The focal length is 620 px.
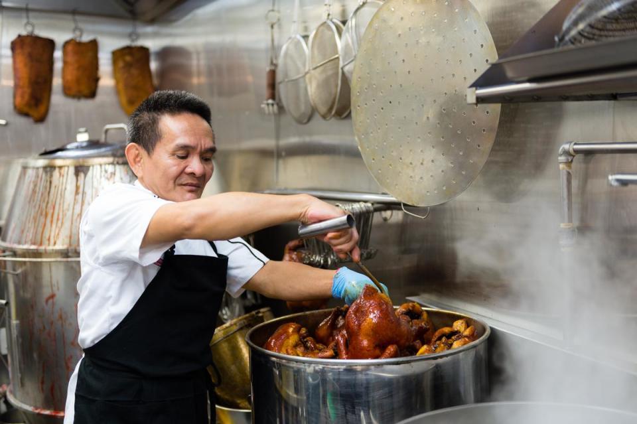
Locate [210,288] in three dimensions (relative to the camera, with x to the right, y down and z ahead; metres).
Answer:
(-0.30, 0.21, 1.74)

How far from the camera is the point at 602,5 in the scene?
36.8 inches

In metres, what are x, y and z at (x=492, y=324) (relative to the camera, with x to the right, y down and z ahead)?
(0.48, 0.31, 1.72)

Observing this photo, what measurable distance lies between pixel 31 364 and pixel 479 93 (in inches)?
92.1

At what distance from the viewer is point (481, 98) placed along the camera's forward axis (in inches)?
44.6

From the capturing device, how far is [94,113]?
432 centimetres

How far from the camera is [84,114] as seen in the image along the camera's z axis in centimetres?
429

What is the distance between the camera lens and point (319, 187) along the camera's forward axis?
2.68 m

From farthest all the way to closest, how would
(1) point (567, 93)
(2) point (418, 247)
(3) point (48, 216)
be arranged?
1. (3) point (48, 216)
2. (2) point (418, 247)
3. (1) point (567, 93)

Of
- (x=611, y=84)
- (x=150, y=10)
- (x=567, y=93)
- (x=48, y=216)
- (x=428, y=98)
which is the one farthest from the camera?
(x=150, y=10)

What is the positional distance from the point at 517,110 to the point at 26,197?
2.10 meters

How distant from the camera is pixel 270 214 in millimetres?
1395

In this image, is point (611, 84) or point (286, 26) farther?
point (286, 26)

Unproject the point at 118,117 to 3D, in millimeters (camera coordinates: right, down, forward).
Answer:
(-1408, -663, 4387)

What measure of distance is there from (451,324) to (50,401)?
72.9 inches

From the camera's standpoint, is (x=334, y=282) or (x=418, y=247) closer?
(x=334, y=282)

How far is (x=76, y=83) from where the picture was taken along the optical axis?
414 centimetres

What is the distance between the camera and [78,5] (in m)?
4.21

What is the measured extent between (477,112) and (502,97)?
1.50ft

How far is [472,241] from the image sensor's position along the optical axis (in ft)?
6.04

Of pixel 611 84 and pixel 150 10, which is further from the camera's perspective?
pixel 150 10

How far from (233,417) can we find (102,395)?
1.89 ft

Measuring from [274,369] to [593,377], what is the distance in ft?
2.42
